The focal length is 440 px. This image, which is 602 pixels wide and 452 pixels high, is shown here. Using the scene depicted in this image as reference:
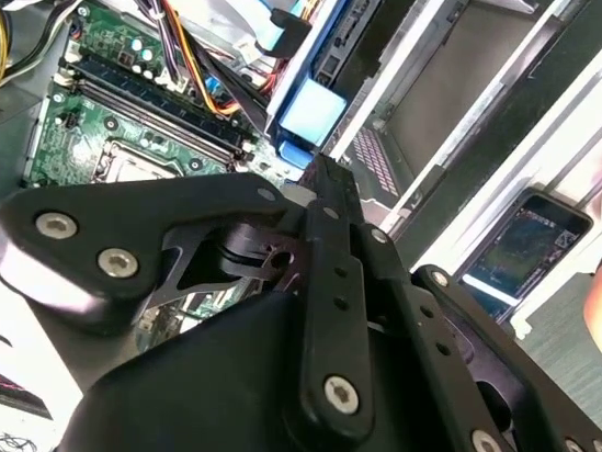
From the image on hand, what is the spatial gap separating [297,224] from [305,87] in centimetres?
10.3

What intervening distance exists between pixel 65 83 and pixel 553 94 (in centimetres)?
31.7

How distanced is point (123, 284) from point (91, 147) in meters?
0.339

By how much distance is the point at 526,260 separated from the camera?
43.3 cm

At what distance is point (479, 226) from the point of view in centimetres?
42.6

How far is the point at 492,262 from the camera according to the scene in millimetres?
434

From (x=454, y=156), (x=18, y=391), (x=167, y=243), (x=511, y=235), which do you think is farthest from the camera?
(x=511, y=235)

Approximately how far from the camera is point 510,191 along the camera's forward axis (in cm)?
40.5

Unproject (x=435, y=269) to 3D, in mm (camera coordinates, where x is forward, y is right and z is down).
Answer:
(125, 39, 12)

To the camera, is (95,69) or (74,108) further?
(74,108)

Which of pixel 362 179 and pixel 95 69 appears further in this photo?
pixel 95 69

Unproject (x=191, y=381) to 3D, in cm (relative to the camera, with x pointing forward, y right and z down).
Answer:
(6.3, -1.6, 2.2)

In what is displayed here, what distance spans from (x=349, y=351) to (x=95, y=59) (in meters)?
0.326

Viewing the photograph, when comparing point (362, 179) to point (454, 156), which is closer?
point (454, 156)

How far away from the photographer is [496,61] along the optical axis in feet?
0.750

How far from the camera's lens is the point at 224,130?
341 mm

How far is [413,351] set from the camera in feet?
0.275

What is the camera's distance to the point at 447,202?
210 millimetres

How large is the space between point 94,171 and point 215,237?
1.025 feet

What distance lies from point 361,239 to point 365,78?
10.7 cm

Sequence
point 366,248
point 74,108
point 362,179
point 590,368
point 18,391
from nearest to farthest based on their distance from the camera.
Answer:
1. point 366,248
2. point 362,179
3. point 18,391
4. point 74,108
5. point 590,368

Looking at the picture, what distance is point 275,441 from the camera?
0.062 m

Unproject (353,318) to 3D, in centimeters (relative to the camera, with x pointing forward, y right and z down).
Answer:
(8.2, 1.0, 1.7)
